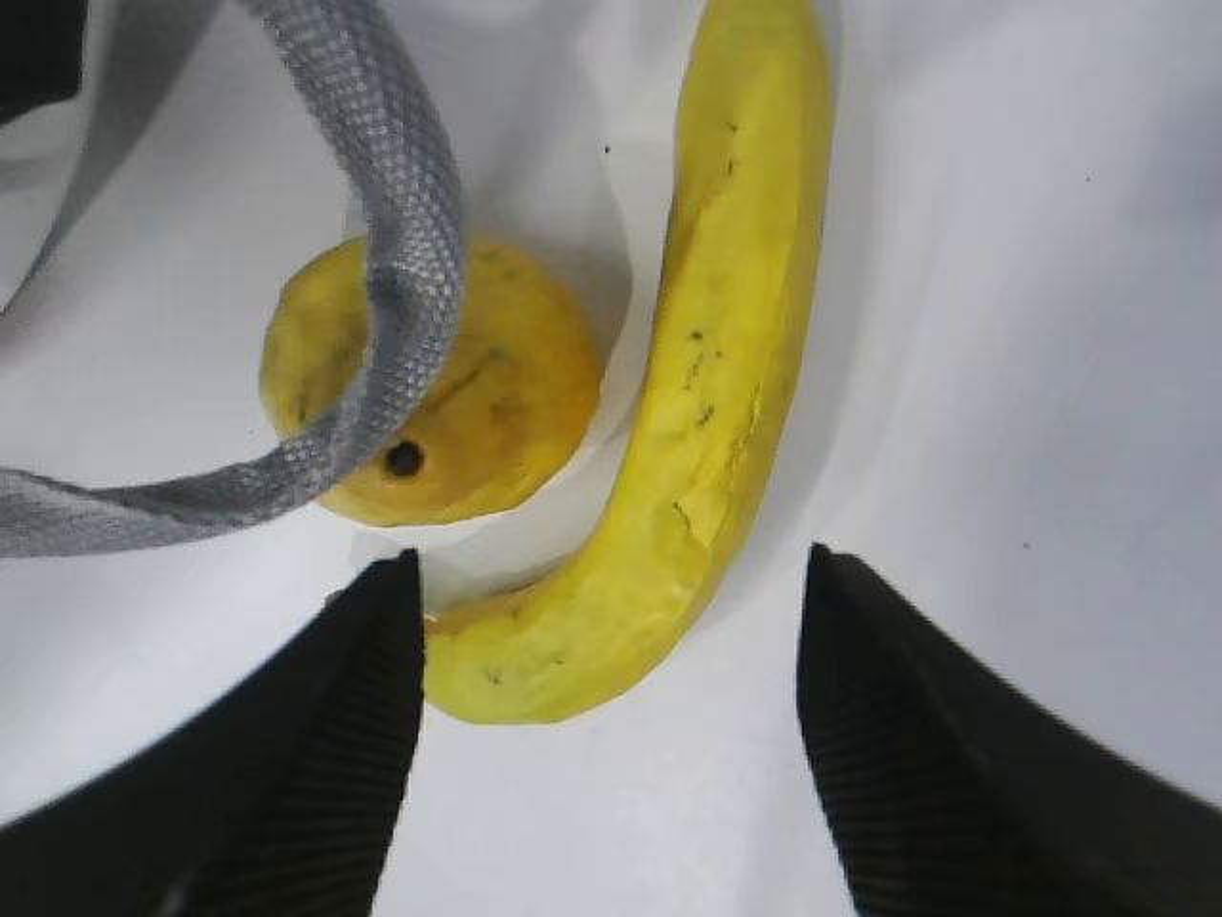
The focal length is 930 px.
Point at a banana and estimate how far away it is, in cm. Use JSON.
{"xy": [545, 650], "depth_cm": 22.2}
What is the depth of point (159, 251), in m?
0.267
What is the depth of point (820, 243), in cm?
20.8
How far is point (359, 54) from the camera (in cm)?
13.5
